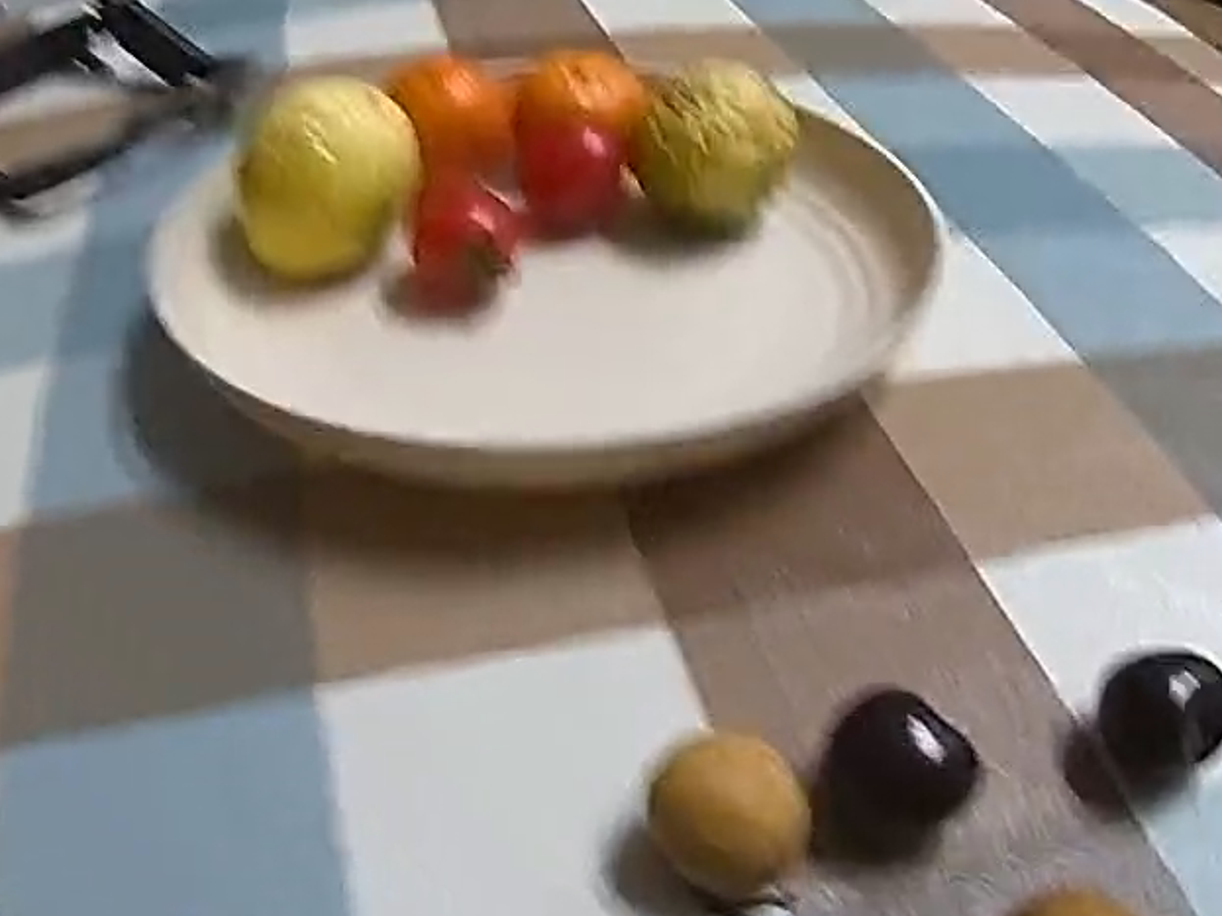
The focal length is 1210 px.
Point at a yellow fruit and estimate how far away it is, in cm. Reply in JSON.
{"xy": [324, 201], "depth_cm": 26.7}
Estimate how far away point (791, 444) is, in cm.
26.8
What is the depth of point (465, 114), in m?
0.305
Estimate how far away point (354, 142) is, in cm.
26.6
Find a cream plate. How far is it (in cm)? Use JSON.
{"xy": [626, 387], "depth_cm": 27.1}
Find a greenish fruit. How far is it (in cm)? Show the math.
Position in the image: (716, 142)
Edges: (635, 130), (792, 165)
Size in the image = √((792 - 635)² + (165 - 130)²) = 161 px
True size ≈ 4.2 cm
Depth = focal length · true size / size in the image = 1210 · 4.2 / 161 = 31.6 cm
